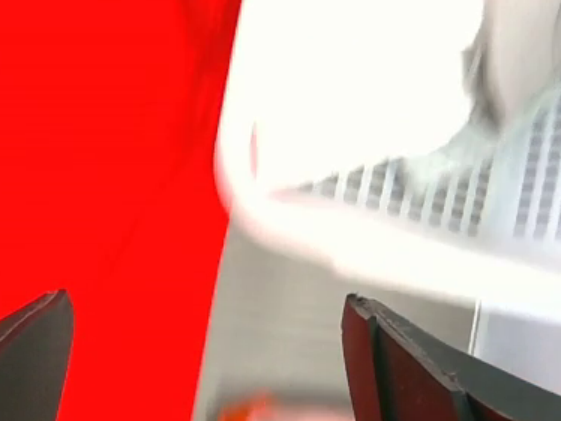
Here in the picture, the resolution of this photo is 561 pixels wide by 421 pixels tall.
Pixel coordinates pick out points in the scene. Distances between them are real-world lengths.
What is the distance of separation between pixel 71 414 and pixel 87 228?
0.333 ft

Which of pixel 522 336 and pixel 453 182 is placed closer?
pixel 453 182

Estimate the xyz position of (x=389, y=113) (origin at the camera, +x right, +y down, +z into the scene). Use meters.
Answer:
(0.061, -0.055, 0.345)

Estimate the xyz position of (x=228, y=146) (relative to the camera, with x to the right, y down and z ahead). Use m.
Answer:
(-0.021, -0.026, 0.239)

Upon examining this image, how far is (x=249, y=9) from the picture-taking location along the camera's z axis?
249 mm

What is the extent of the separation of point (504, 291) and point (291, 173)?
125mm

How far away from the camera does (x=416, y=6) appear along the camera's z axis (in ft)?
1.096

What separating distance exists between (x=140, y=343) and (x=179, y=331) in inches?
0.91

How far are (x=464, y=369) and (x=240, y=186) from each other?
0.151 meters

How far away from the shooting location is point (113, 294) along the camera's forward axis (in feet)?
1.033

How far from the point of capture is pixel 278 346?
35.2 centimetres

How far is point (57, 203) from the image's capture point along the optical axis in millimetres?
306

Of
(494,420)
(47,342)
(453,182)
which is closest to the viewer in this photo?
(494,420)

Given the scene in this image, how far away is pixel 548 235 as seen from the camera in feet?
1.265

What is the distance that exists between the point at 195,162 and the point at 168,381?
0.126 meters

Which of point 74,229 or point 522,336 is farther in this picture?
point 522,336

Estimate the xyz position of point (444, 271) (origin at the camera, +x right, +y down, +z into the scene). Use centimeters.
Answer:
(7.5, 2.8, 27.7)

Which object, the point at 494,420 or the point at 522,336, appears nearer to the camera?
the point at 494,420

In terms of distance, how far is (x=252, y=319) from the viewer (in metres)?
0.346

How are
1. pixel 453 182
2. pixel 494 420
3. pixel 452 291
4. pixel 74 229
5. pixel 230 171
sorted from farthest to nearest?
pixel 453 182
pixel 74 229
pixel 452 291
pixel 230 171
pixel 494 420

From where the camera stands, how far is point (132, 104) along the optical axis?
0.325m

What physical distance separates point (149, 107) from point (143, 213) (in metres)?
0.060

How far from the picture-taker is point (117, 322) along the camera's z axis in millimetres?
315
